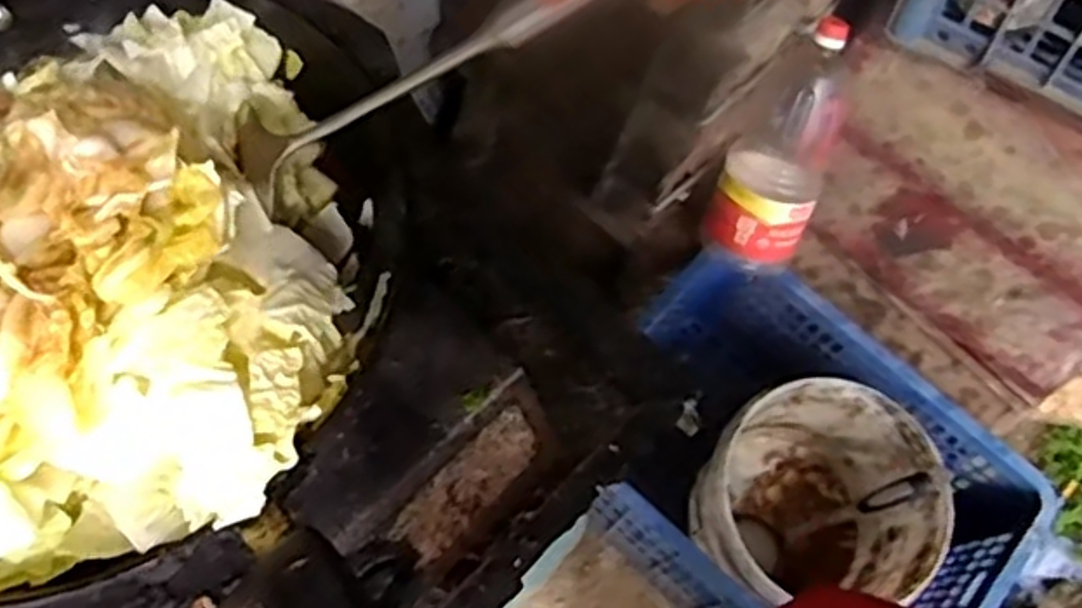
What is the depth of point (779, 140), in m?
1.082
